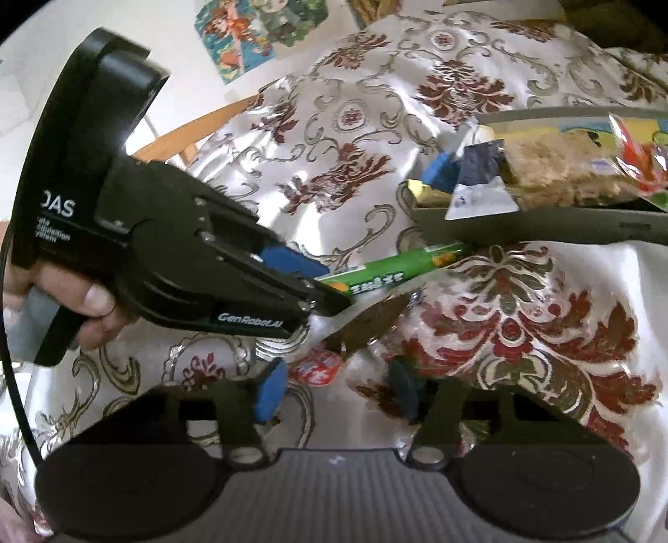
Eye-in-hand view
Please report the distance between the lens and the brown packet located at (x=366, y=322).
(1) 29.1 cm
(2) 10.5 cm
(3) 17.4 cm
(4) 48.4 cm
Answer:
3
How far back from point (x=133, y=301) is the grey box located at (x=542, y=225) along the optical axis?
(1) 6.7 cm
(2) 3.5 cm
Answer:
1
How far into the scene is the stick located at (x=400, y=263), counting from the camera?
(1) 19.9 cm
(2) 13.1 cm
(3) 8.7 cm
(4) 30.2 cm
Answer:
1
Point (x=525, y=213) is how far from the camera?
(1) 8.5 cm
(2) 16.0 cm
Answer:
2
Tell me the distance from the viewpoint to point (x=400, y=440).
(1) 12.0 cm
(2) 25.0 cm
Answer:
1
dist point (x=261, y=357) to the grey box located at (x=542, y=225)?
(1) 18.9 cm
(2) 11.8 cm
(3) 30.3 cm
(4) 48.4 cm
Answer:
1
